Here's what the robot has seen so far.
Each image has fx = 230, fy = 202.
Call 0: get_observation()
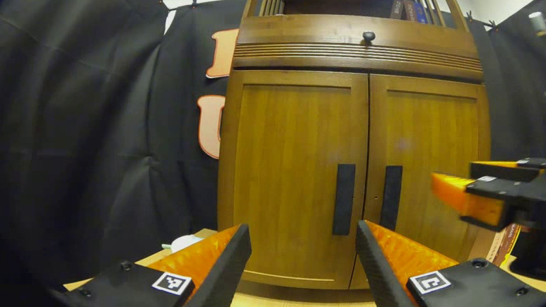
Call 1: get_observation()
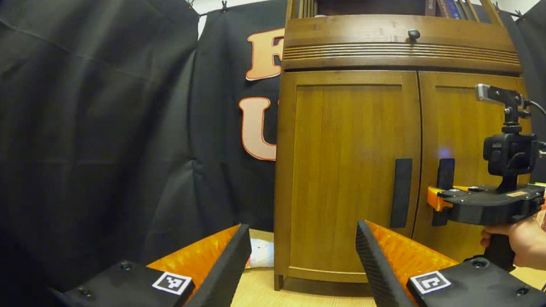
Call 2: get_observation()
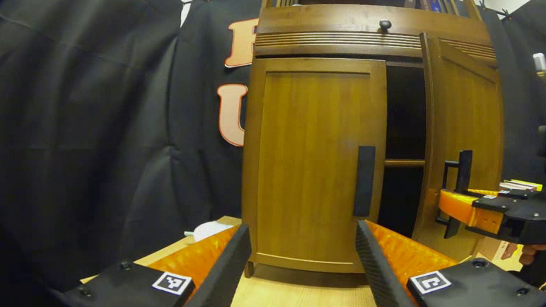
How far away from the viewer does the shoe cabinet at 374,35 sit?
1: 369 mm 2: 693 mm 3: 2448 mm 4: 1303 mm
1
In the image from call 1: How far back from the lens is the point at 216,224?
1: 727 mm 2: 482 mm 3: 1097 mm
3
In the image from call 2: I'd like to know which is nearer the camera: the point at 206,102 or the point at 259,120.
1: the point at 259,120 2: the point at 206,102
1
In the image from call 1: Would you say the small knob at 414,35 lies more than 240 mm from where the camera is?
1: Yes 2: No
1
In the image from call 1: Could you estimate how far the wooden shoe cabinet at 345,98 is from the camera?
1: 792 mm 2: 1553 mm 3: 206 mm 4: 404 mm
4
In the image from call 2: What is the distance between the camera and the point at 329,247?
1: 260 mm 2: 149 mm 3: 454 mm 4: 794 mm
3
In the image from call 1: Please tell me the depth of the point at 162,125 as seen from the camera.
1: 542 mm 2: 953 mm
2
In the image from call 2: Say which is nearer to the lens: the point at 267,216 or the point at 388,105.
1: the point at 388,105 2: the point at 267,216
1
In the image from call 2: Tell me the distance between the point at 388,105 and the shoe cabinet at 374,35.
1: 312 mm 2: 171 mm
2
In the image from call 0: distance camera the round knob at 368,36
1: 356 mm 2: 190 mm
1
